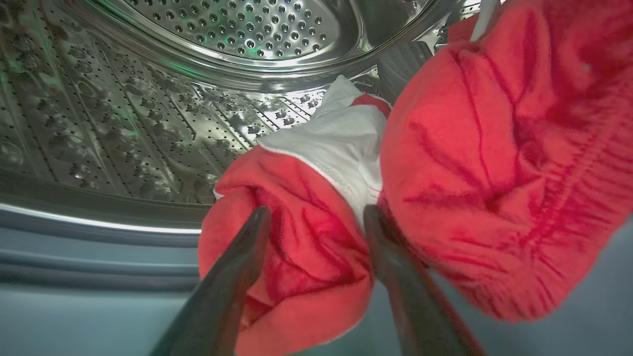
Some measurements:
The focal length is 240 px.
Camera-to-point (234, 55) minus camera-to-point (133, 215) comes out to 7.9 inches.
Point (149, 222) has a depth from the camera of 5.6 inches.
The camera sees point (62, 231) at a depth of 4.7 inches.
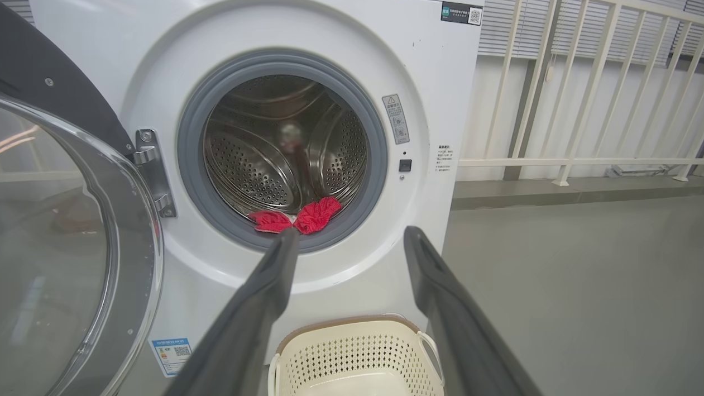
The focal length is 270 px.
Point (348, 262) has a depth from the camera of 21.4 inches.
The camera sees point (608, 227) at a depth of 51.6 inches.
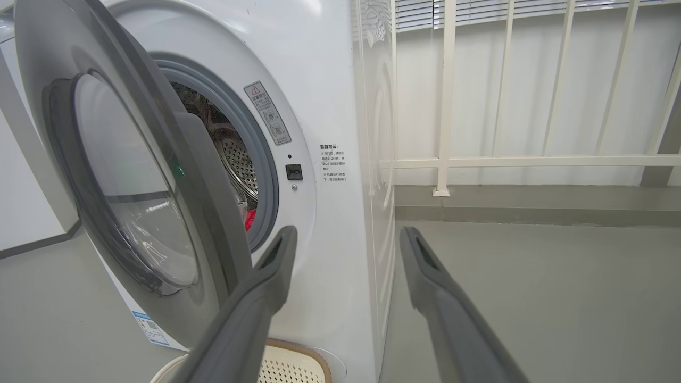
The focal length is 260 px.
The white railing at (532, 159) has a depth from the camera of 43.5 inches.
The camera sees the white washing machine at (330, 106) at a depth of 11.7 inches.
